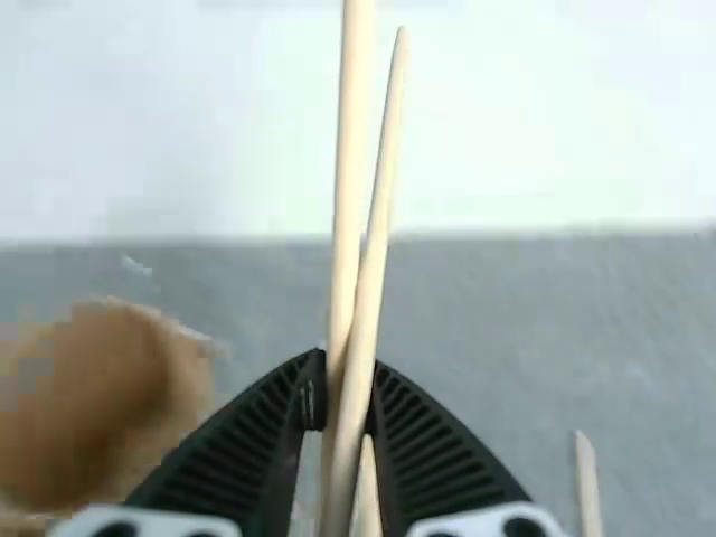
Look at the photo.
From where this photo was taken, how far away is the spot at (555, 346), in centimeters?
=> 39.1 cm
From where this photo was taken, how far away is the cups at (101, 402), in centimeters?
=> 18.5 cm
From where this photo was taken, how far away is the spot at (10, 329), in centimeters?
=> 39.6 cm
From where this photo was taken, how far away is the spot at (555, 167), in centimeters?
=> 41.9 cm
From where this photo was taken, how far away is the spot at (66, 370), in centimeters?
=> 18.1 cm
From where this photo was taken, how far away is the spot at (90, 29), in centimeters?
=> 31.7 cm
